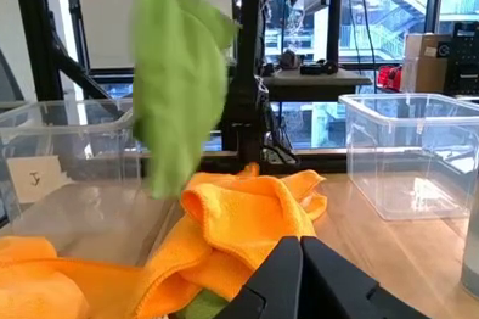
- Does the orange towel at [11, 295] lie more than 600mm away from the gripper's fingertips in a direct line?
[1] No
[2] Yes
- [1]
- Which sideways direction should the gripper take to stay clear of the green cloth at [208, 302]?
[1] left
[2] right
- [2]
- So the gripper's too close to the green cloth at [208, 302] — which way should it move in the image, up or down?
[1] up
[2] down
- [1]
